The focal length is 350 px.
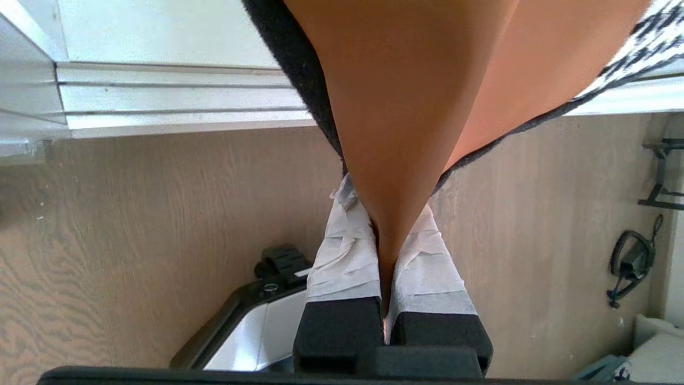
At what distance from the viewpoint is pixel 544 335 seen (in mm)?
1539

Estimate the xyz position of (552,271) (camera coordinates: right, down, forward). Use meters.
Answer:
(0.893, 0.309, 1.463)

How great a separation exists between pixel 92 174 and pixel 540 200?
4.555ft

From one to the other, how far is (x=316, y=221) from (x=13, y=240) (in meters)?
0.56

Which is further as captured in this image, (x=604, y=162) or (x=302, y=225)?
(x=604, y=162)

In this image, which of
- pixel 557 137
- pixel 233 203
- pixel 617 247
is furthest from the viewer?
pixel 617 247

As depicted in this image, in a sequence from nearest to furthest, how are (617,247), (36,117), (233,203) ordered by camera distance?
(36,117) < (233,203) < (617,247)

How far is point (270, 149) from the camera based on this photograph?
0.74 m

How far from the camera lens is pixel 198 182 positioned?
0.69 m

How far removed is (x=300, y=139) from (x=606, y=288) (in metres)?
1.88

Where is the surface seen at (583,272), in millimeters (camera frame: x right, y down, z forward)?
(1134, 349, 1616)

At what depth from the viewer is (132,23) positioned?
497mm

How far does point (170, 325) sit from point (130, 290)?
0.370ft

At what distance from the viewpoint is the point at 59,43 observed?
45.6 centimetres

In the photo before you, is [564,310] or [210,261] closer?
[210,261]

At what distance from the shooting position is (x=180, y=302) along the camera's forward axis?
2.377 ft

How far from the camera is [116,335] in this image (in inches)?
26.57

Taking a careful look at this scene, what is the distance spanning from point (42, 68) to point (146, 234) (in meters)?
0.33

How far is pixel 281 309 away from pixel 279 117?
34.4cm

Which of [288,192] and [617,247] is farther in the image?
[617,247]

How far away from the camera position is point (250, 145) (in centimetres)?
71.9

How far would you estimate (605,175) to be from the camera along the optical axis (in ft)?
5.07

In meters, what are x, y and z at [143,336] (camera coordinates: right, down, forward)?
(-0.406, 0.281, 0.700)
